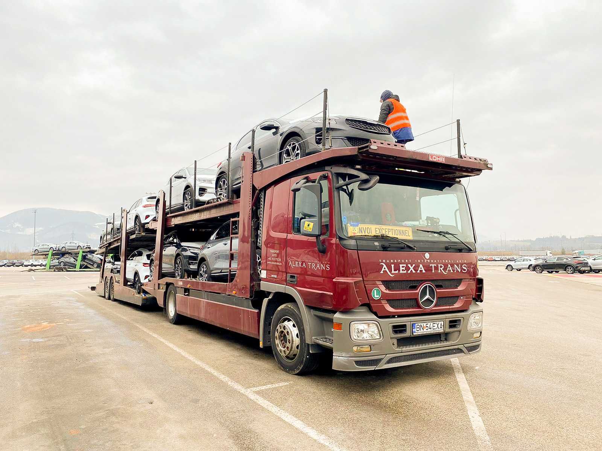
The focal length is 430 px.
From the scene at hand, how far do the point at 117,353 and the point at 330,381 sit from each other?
3.48 metres

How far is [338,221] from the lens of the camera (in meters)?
4.53

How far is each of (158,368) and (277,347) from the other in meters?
1.61

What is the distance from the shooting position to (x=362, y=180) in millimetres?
4500

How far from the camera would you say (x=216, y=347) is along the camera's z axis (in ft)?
23.0

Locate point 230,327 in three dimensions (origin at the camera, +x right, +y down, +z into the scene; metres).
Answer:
(-1.09, 1.57, 6.64)

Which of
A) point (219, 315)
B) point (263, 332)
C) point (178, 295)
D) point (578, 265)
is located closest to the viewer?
point (263, 332)

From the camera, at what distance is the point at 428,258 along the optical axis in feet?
15.5

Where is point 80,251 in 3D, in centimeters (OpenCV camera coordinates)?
(-1401, 164, 2741)

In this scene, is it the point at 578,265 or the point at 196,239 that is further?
the point at 578,265

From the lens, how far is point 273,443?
3336mm

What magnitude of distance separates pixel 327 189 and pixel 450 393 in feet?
8.34

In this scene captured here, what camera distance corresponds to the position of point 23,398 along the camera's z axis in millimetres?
4469

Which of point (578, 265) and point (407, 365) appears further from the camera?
point (578, 265)

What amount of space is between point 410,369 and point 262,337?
1975 mm

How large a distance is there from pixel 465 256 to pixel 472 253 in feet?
0.45

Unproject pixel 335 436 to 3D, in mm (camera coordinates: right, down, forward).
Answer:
(278, 1701, 3477)

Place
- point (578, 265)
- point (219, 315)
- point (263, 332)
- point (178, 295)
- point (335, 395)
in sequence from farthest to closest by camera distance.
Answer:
point (578, 265) > point (178, 295) > point (219, 315) > point (263, 332) > point (335, 395)

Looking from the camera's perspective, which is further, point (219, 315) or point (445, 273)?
point (219, 315)

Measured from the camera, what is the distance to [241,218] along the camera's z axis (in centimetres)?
646

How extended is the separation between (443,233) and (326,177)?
153 cm

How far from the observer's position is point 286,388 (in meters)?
4.71

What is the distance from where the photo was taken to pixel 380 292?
14.5ft
